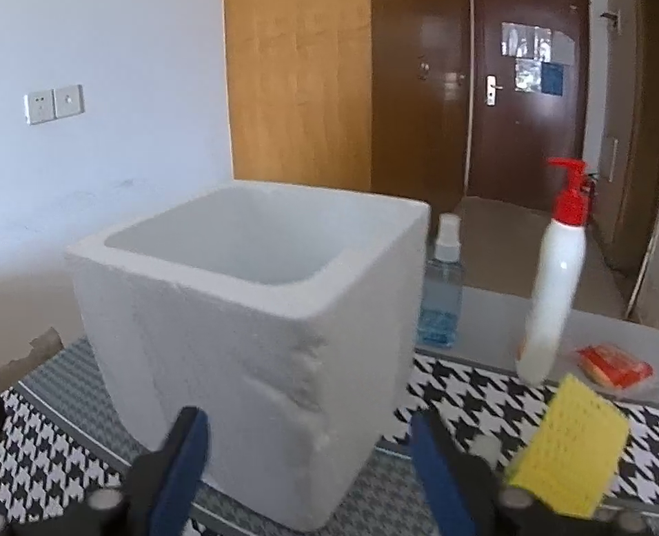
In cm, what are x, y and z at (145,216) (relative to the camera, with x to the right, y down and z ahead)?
(-12.7, -3.7, 27.2)

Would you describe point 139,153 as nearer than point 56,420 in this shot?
No

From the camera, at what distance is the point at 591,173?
3.144 m

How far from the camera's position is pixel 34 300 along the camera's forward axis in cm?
96.2

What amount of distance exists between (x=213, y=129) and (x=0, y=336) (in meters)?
1.051

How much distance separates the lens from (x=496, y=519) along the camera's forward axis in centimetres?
6.8

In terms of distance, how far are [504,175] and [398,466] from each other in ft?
12.226

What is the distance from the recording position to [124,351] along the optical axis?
8.72 inches

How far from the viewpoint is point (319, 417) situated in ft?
0.591

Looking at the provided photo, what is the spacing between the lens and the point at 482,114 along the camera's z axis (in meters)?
3.402

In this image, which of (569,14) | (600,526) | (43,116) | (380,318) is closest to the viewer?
(600,526)

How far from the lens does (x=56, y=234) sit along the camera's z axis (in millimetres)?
1002

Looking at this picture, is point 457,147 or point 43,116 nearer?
point 43,116

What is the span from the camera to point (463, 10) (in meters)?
2.712

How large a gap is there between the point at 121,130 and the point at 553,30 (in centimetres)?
343.3

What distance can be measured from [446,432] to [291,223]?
0.252m

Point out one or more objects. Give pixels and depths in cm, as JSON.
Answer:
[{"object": "orange-red soft pack", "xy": [615, 367], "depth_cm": 32.9}, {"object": "yellow sponge", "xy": [574, 452], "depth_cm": 21.4}, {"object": "blue spray bottle", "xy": [443, 286], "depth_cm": 38.9}]

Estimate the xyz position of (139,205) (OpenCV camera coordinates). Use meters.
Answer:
(-0.612, -0.212, 1.269)
